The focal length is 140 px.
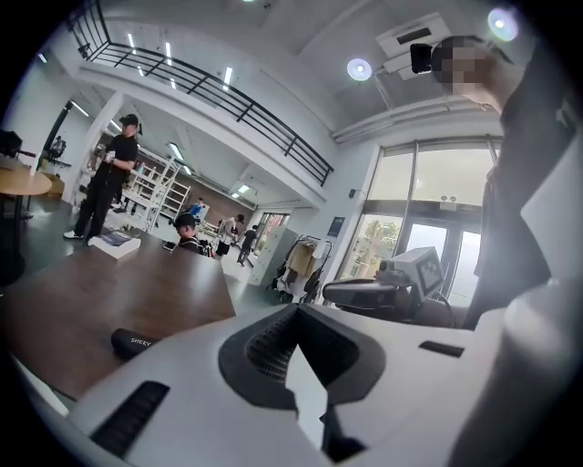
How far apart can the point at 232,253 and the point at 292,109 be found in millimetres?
4882

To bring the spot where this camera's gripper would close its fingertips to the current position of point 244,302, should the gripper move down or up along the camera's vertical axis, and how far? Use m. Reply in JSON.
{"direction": "down", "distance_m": 1.178}

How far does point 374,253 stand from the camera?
7.657 feet

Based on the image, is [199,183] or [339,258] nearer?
[339,258]

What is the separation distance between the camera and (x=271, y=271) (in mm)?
3419

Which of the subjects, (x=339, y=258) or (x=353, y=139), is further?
(x=353, y=139)

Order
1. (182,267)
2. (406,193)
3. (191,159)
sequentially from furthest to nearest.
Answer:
(191,159) > (406,193) > (182,267)

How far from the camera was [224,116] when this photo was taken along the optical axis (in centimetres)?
183.8

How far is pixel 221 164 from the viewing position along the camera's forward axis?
11.331 ft

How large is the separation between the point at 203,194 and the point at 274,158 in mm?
4060

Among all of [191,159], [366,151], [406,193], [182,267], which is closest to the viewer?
[182,267]

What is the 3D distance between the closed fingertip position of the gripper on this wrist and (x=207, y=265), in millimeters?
1083

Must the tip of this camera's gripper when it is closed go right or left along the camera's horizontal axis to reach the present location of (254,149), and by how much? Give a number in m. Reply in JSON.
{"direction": "left", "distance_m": 0.755}

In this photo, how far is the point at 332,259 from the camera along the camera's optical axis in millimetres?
2480

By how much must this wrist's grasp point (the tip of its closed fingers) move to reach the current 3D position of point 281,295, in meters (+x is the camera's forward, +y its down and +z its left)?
(2.962, 1.357, 0.317)

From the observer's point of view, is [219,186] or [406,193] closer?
[406,193]

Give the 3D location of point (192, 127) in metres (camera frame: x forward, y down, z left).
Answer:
(1.707, -1.885, 1.772)

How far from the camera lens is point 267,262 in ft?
11.341

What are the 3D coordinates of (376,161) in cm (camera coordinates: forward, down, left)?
(276.7, -174.5, -196.2)

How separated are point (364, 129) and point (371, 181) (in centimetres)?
142.8

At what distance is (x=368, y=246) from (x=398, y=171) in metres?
1.805

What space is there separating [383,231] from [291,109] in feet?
11.490

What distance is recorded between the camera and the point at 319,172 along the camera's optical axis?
336.0cm

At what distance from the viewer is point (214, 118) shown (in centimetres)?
175.4

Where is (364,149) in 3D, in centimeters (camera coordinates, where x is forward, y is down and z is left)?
(289.9, -215.5, -176.7)

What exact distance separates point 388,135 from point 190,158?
5.625 m

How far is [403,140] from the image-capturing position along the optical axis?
7.490ft
